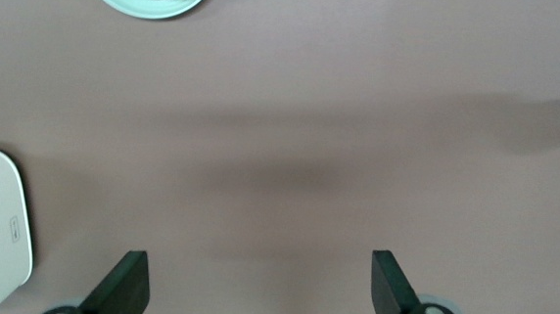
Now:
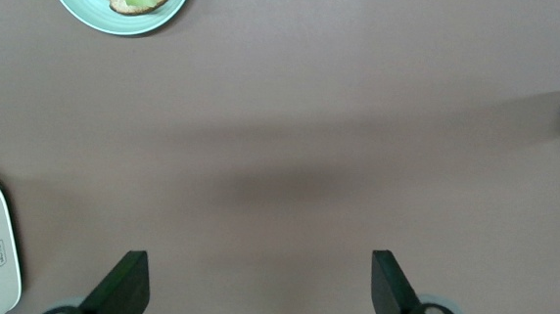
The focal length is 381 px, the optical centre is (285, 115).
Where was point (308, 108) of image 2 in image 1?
[328, 101]
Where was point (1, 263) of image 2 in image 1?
[15, 239]
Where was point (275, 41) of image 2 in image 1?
[299, 33]
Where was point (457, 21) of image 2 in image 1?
[481, 23]
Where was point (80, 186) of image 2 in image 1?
[96, 167]
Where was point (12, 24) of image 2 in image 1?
[34, 1]
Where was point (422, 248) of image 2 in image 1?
[429, 244]
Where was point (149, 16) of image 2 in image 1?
[174, 0]
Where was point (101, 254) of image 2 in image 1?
[113, 235]
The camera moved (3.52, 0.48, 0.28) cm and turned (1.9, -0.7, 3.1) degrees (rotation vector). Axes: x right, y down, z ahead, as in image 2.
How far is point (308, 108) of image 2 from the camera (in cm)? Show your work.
In image 1: (328, 101)
Lens distortion: small
Without the rotation = (328, 101) rotated by (-1.9, 0.7, -3.1) degrees = (332, 111)
Parallax in x = 332 - 308 = 24 px
Pixels from centre = 332 - 285 = 47 px
Depth = (focal length · move right - pixels from centre · move ahead) / parallax = (381 · 3.52 - 47 · 0.28) / 24 = (1341.12 - 13.16) / 24 = 1327.96 / 24 = 55.3 cm
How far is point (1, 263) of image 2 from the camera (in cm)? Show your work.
In image 1: (15, 239)
Lens distortion: small
Without the rotation = (15, 239) rotated by (-1.9, 0.7, -3.1) degrees = (26, 266)
Parallax in x = 26 - 1 = 25 px
Pixels from centre = 26 - 285 = -259 px
Depth = (focal length · move right - pixels from centre · move ahead) / parallax = (381 · 3.52 - (-259) · 0.28) / 25 = (1341.12 - (-72.52)) / 25 = 1413.64 / 25 = 56.5 cm
